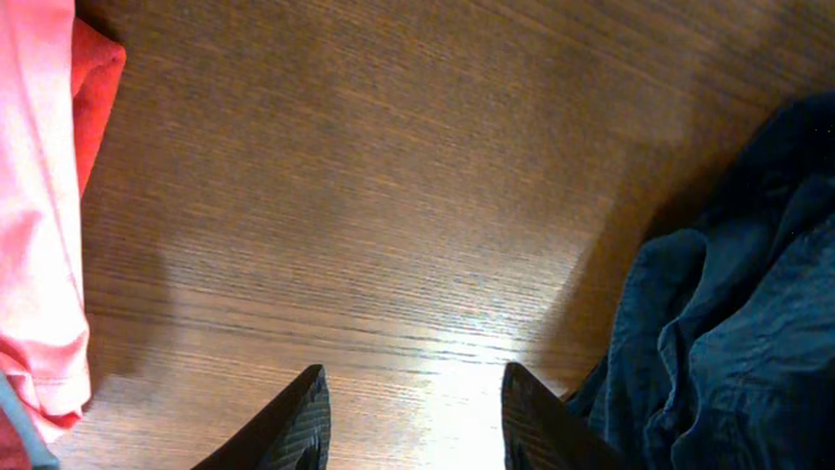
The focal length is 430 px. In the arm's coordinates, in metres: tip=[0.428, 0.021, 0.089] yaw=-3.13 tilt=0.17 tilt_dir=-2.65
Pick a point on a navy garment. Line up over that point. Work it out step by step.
Navy garment: pixel (706, 396)
Going straight down, the gripper lands at: (382, 230)
Gap right in the picture ≈ 0.157 m
Gap up in the picture ≈ -0.084 m
Picture right, in the arm's axes = (cos(yaw), sin(yaw)) = (cos(-3.13), sin(-3.13)) = (-1.000, -0.012)
Picture up, in the arm's axes = (-sin(yaw), cos(yaw)) = (0.012, -1.000)
Move = gap right × picture right + gap up × picture up = 0.157 × (-1.000, -0.012) + (-0.084) × (0.012, -1.000) = (-0.158, 0.082) m
New position = tip + move = (0.428, 0.021) + (-0.158, 0.082) = (0.270, 0.103) m
Length of the move = √((-0.158)² + 0.082²) = 0.178 m
Lined up to begin with (within 0.02 m)? 0.178 ≥ 0.02, so no
